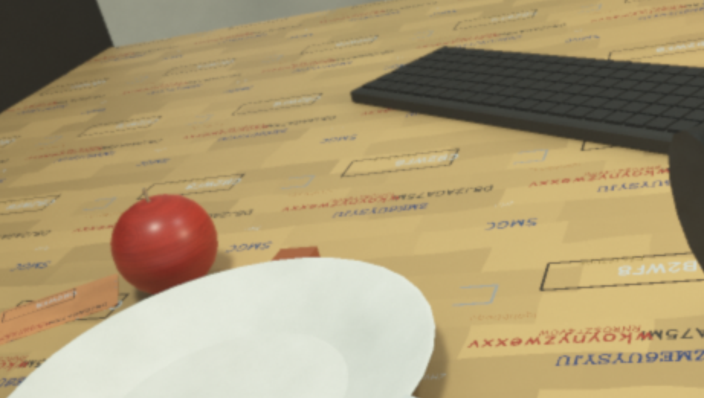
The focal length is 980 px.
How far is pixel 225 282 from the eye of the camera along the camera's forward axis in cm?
62.6

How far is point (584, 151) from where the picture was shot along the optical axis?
2.352 feet

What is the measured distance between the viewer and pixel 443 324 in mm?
551

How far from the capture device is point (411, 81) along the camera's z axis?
928mm

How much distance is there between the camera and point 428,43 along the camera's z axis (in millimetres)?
1102

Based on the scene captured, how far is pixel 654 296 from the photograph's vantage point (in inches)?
20.39

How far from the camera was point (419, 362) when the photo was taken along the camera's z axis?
0.48 m

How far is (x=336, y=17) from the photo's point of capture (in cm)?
134.1

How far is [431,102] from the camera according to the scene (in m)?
0.87
